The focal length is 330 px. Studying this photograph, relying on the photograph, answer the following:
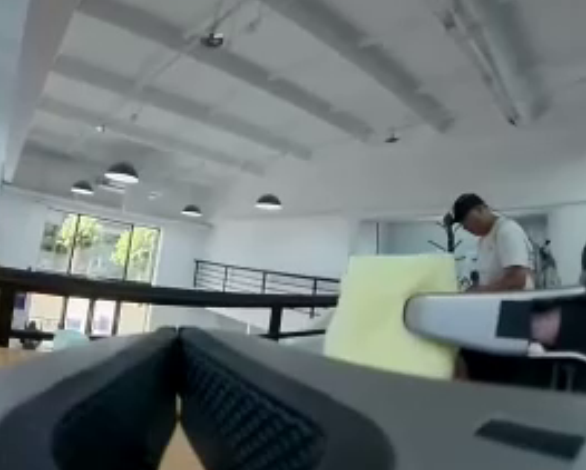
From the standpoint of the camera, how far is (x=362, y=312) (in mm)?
227

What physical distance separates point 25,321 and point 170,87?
18.063 feet

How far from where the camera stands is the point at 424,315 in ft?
0.676

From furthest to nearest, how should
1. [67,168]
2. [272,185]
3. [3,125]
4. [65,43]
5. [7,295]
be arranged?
[272,185], [67,168], [3,125], [65,43], [7,295]

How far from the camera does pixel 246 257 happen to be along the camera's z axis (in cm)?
740.4

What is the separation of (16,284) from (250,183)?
669.5 centimetres

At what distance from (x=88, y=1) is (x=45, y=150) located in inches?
157.64

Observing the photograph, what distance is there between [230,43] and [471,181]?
14.250ft

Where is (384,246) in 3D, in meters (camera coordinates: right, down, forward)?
(1.836, 0.243, 7.173)

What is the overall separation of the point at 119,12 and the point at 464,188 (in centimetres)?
569.4

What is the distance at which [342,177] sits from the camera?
6709 mm

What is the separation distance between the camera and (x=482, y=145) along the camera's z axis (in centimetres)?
543.4

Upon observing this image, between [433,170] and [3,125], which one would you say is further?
[433,170]

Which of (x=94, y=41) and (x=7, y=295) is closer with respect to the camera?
(x=7, y=295)

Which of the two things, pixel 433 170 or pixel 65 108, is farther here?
pixel 433 170

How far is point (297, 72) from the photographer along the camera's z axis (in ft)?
13.929

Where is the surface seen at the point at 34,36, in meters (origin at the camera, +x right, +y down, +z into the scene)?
(-1.208, -0.958, 1.107)

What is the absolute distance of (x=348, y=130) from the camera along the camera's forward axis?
5782 millimetres

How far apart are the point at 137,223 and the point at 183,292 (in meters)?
5.421

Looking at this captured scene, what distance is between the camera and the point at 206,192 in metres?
7.226

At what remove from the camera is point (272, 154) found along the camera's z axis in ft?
23.649

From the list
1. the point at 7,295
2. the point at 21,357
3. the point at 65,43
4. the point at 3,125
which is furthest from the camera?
the point at 3,125

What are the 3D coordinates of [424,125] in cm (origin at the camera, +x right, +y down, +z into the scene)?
(231.8, -175.9, 576.7)
